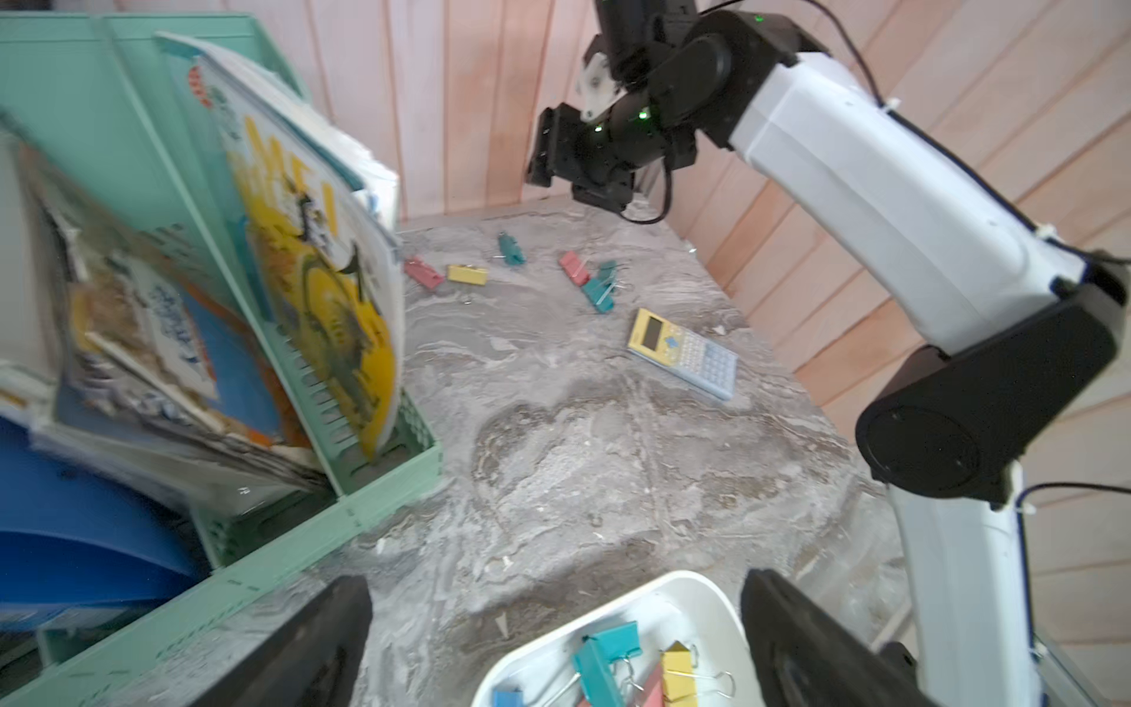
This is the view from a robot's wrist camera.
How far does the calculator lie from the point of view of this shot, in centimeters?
I'd say 56.8 cm.
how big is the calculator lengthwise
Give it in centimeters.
Maybe 16.1 cm.
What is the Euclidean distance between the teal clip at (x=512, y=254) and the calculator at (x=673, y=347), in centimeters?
It's about 26.7 cm.
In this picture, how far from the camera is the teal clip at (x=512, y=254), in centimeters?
About 58.8 cm from the camera.
